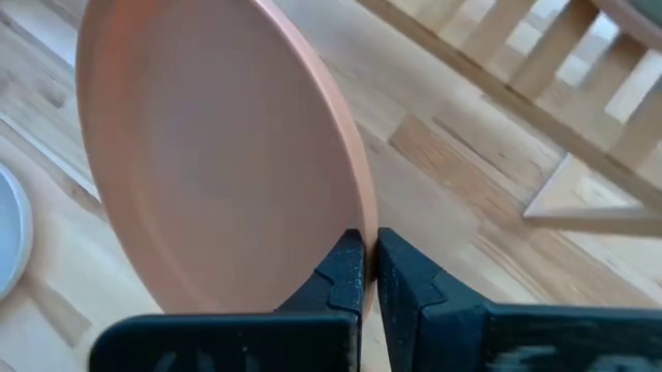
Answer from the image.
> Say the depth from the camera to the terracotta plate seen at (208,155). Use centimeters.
15.2 cm
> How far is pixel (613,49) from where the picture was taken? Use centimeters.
15.2 cm
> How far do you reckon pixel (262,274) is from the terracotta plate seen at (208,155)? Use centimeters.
6.0 cm
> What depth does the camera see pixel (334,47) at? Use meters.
0.335 m
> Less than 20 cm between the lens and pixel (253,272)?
yes
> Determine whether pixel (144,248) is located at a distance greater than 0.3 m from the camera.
no
